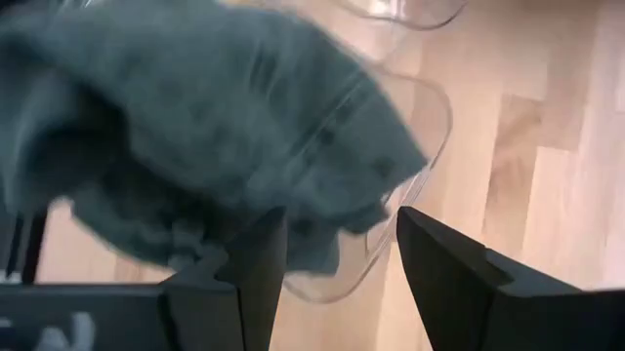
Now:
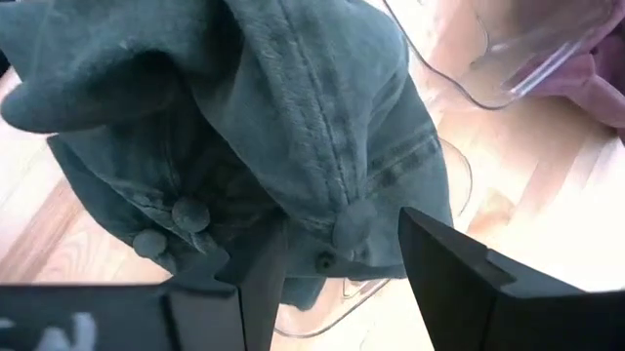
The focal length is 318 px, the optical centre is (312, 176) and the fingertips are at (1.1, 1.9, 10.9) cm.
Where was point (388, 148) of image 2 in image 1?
[317, 113]
